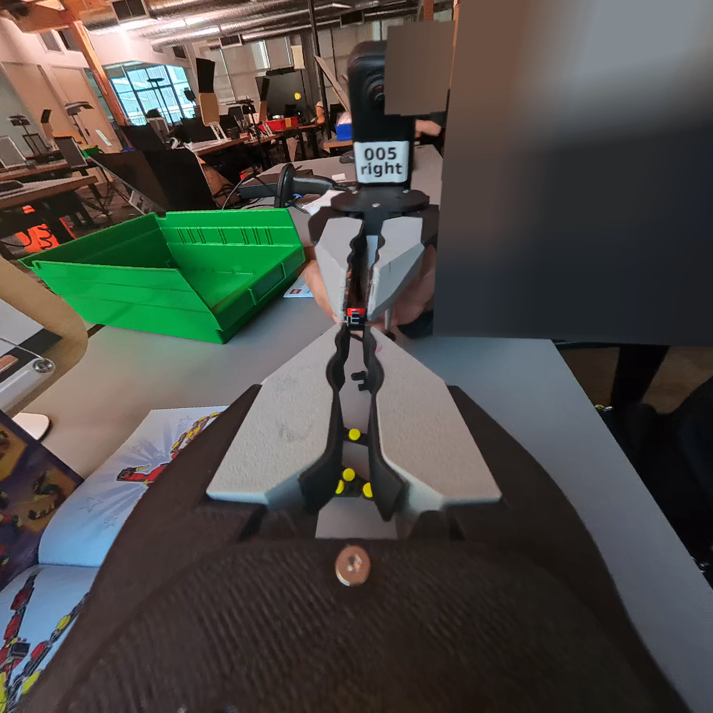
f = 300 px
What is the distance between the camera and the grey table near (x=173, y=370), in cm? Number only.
33.8
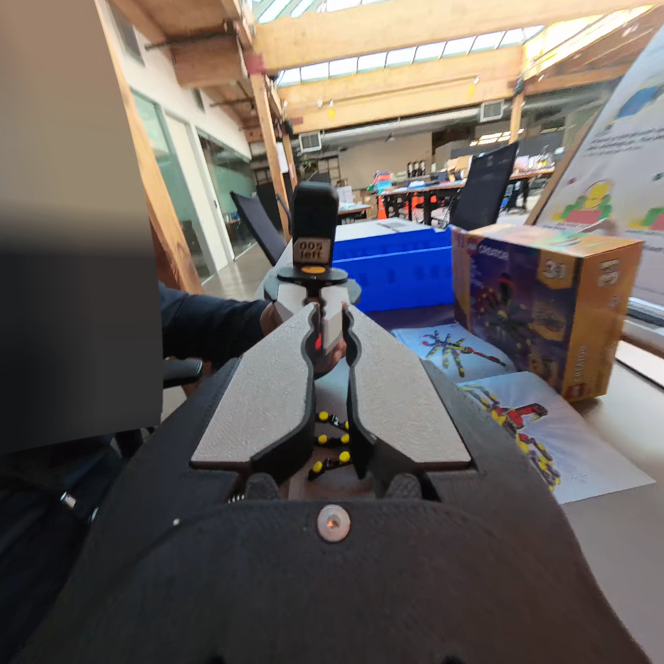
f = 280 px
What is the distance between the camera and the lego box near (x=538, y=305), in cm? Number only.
24.9
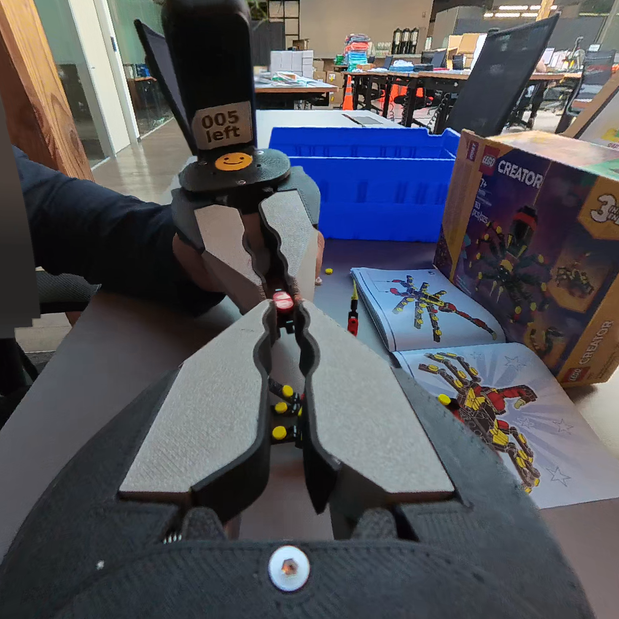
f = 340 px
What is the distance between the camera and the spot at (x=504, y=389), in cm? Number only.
25.0
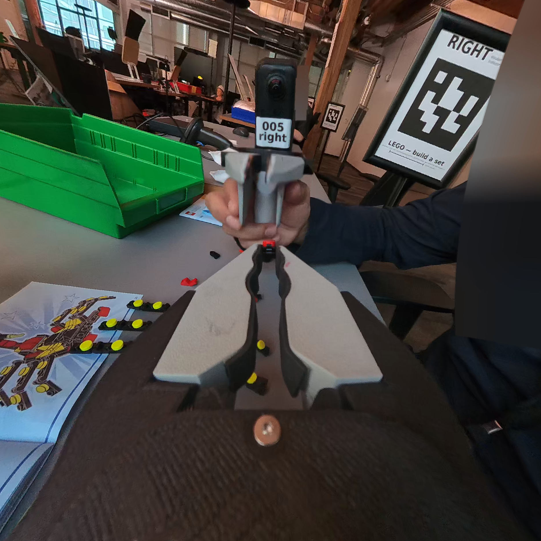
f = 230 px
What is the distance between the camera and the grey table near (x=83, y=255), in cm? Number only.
27.5
